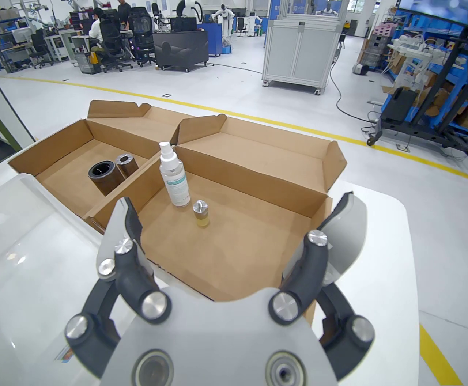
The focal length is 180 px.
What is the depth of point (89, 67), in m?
3.60
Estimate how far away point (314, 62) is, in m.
2.41
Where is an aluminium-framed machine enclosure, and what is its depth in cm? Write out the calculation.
Location: (302, 44)
Endpoints: (266, 36), (337, 48)
Size in the image = √((337 − 266)² + (48 − 36)²) = 72 px
True size ≈ 99.7 cm
Distance = focal length × true size / size in the image = 180 × 99.7 / 72 = 249.2 cm
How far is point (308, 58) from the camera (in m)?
2.42
